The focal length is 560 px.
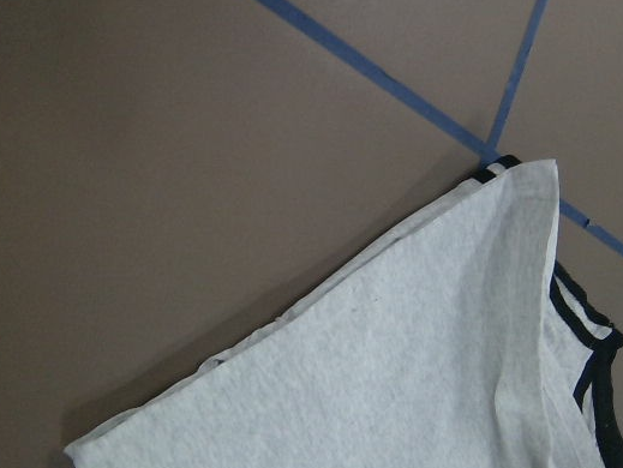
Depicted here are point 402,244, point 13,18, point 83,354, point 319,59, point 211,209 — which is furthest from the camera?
point 402,244

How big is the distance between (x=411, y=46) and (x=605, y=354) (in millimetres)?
308

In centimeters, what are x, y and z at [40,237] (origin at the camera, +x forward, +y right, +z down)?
(24.6, -12.0, 0.1)

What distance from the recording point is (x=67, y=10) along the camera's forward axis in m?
0.242

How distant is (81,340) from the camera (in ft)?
0.848

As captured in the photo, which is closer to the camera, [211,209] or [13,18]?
[13,18]

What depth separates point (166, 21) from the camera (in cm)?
26.3

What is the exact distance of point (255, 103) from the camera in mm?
288

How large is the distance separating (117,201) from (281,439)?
0.155m

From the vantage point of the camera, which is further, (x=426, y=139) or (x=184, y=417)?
(x=426, y=139)

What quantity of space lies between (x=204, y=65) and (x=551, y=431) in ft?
1.221

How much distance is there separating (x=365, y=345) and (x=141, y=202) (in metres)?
0.153

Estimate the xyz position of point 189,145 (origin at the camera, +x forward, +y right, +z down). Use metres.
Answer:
(0.274, -0.060, -0.043)

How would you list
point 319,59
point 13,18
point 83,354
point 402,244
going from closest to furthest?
point 13,18, point 83,354, point 319,59, point 402,244

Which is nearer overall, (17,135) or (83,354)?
(17,135)

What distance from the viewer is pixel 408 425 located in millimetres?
357

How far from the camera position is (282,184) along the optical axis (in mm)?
301

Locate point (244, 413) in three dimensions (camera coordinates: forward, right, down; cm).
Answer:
(29.2, -3.5, 9.4)

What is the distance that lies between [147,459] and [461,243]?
0.225 m

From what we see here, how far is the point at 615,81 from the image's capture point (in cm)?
44.0

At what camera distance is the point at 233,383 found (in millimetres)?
287

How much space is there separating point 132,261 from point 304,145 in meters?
0.109

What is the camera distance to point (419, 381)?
35.9 centimetres
